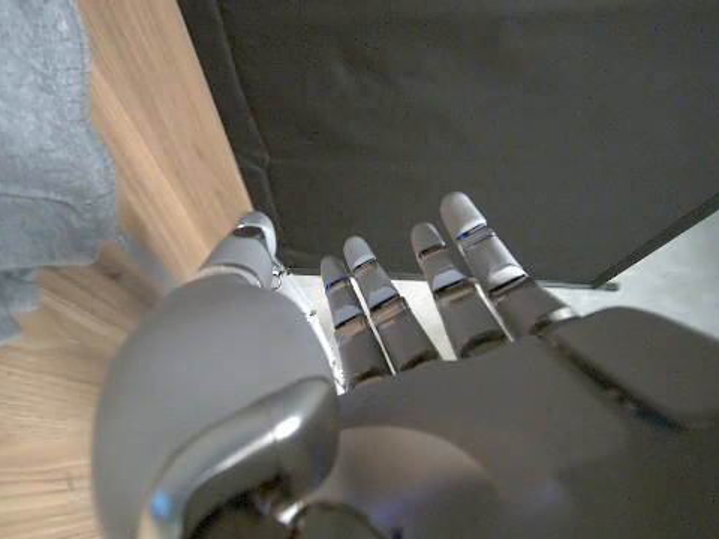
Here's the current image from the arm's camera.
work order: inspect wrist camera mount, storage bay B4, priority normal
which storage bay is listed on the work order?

the work order lists storage bay B4.

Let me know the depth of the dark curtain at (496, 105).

about 46.7cm

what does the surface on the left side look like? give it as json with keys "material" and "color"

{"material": "wood or wood-look", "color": "light brown"}

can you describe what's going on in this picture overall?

a metallic grey robot hand reaches into view from the bottom, with its fingers open and nothing held in them. a wood-look surface with some grey fabric on it is on the left, and a dark, fabric-like panel fills much of the background. there's a pale floor showing past the panel's lower edge.

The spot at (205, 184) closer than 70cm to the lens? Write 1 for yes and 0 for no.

1

